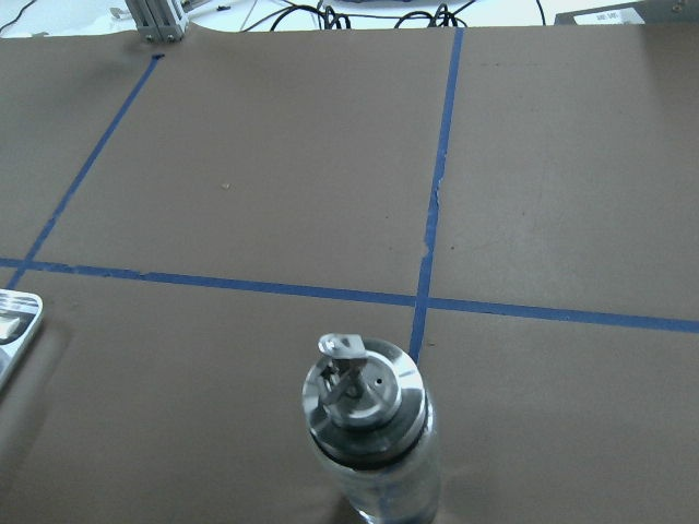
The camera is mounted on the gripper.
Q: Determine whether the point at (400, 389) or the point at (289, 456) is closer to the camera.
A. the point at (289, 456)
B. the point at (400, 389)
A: B.
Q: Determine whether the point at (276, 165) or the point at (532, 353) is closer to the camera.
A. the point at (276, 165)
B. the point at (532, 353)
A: B.
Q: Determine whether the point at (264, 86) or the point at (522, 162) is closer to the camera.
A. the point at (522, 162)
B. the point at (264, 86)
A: A.
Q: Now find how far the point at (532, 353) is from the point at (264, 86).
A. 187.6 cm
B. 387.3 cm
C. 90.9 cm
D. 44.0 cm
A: D.
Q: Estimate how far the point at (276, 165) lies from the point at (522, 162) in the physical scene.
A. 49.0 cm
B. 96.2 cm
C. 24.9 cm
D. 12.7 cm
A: C.
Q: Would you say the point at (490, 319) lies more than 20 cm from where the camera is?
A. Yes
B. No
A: A.
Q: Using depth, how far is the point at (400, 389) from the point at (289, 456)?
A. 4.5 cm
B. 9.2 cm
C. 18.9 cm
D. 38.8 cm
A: C.
